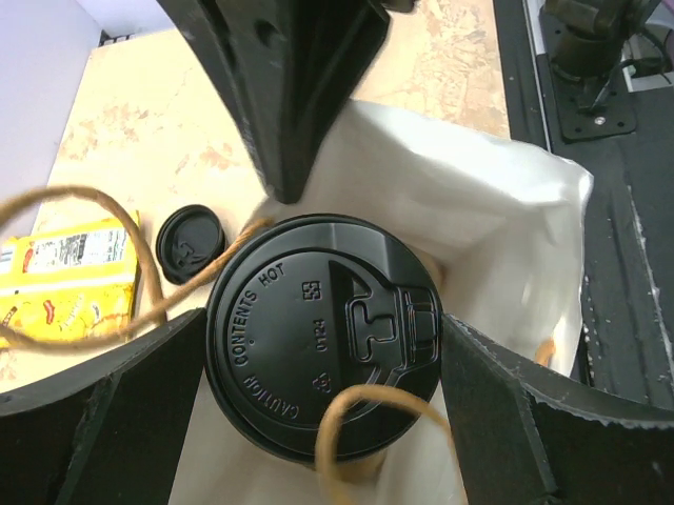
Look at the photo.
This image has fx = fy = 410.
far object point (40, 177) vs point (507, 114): Point (40, 177)
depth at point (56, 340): 51.2 centimeters
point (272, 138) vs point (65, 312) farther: Point (65, 312)
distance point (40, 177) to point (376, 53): 70.6 centimeters
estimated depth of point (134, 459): 9.5 centimeters
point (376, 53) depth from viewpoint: 15.6 centimeters
